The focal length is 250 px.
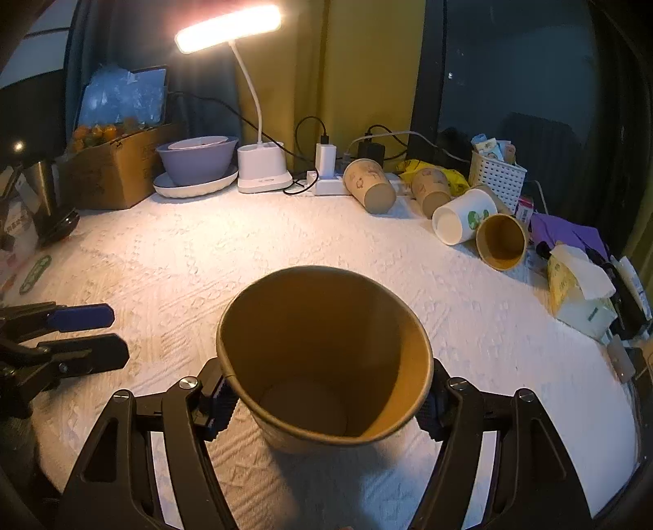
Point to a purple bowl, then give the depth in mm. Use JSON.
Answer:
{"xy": [196, 161], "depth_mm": 364}

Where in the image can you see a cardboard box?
[110, 171]

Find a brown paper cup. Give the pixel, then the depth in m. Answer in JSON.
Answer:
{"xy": [327, 359], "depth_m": 0.125}

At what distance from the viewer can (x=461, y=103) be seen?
0.410 meters

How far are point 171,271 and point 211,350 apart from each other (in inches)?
4.58

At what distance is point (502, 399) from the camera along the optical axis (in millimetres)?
64

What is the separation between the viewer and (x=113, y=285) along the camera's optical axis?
7.88 inches

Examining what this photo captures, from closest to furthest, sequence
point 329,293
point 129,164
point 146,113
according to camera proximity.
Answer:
point 329,293 → point 129,164 → point 146,113

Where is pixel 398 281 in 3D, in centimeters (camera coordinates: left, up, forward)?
(-7.5, -1.4, 24.2)

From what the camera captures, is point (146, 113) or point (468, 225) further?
point (146, 113)

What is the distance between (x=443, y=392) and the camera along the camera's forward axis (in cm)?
7.2

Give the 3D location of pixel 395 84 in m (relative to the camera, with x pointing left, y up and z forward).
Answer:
(-0.135, 0.340, 0.362)

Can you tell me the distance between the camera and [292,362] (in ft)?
0.416

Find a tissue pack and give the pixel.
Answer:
(576, 294)

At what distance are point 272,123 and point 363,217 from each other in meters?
0.261

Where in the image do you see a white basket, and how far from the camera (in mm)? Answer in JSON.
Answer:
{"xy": [496, 177], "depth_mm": 351}

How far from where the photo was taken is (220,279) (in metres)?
0.229

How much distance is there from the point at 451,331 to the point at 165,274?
0.914ft

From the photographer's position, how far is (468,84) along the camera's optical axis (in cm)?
37.9

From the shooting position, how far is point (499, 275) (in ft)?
0.826

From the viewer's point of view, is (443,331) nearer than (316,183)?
Yes

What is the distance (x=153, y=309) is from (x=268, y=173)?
1.130 feet
